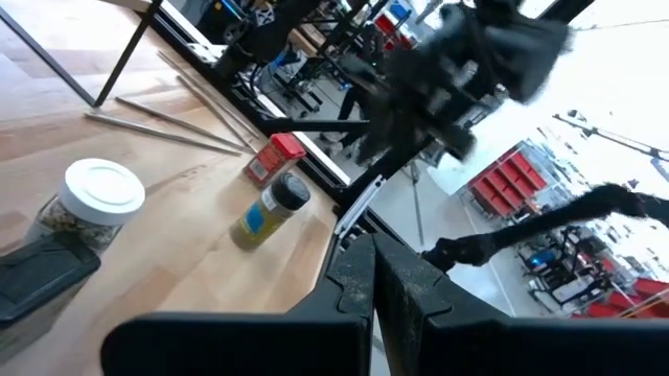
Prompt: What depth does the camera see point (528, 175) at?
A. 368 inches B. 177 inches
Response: B.

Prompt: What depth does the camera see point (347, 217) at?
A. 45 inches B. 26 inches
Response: B.

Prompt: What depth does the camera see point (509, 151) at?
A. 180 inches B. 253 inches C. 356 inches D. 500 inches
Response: A.

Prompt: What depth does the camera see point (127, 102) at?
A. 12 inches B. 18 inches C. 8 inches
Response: B.

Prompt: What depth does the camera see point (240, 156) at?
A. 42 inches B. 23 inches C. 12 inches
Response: B.

